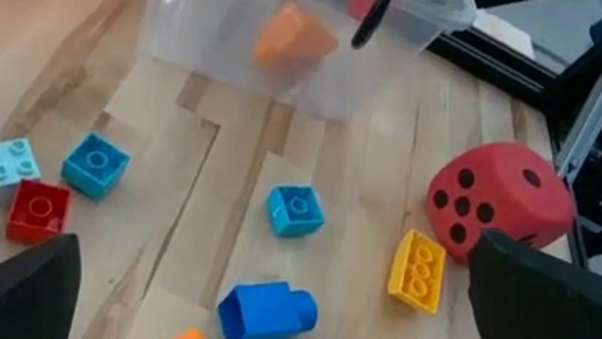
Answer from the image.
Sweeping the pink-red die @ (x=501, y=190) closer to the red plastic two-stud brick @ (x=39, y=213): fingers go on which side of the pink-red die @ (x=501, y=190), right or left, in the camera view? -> Right
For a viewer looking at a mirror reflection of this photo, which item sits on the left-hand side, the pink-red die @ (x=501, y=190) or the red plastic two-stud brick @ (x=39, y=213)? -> The pink-red die
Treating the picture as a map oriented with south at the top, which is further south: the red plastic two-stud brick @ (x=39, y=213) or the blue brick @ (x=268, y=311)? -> The red plastic two-stud brick
